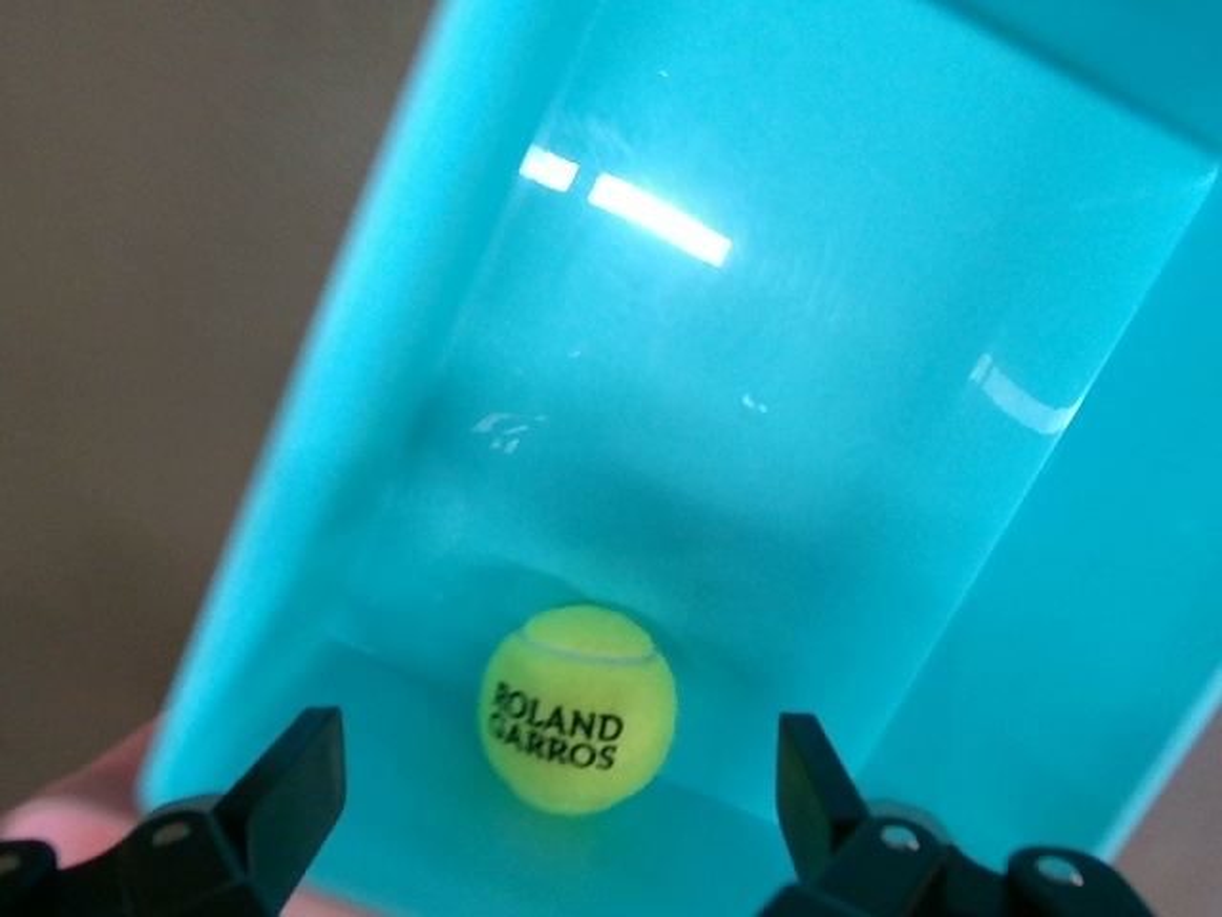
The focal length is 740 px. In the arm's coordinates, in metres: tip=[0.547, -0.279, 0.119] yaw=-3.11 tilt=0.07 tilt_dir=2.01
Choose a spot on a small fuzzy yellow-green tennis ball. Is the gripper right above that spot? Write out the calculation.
Small fuzzy yellow-green tennis ball: at (579, 705)
Where the gripper would land: (575, 562)
Error right in the picture ~ 0.001 m
Error up in the picture ~ -0.029 m
Picture right, in the arm's axes = (cos(yaw), sin(yaw)) = (cos(-3.11), sin(-3.11)) = (-1.000, -0.032)
Picture up, in the arm's axes = (-sin(yaw), cos(yaw)) = (0.032, -1.000)
Move = error right * picture right + error up * picture up = 0.001 * (-1.000, -0.032) + (-0.029) * (0.032, -1.000) = (-0.002, 0.029) m
Goal = tip + move = (0.547, -0.279) + (-0.002, 0.029) = (0.545, -0.250) m
Length of the move = sqrt((-0.002)**2 + 0.029**2) = 0.029 m
Lined up (within 0.02 m)? 0.029 >= 0.02, so no
